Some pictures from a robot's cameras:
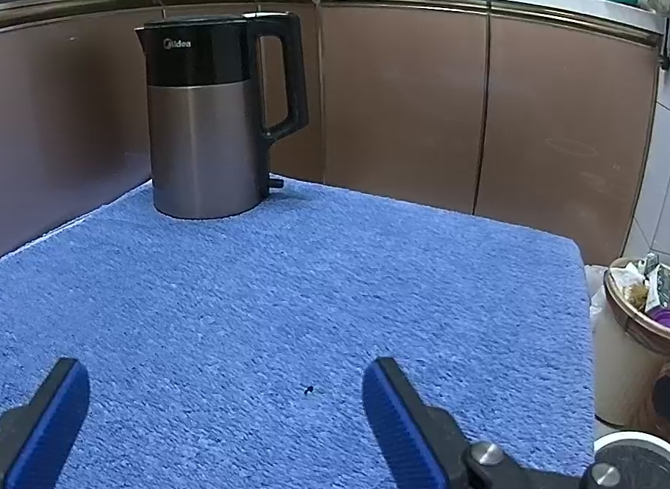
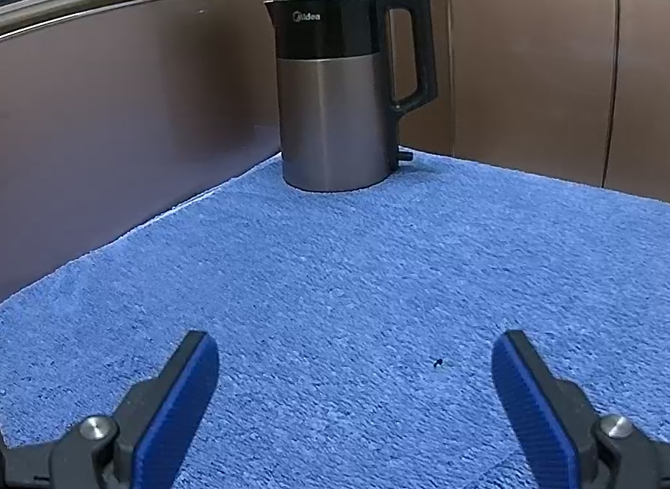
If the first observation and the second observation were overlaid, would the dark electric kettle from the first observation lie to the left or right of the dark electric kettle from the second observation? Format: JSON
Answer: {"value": "left"}
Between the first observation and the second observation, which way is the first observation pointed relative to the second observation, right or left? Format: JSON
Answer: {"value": "right"}
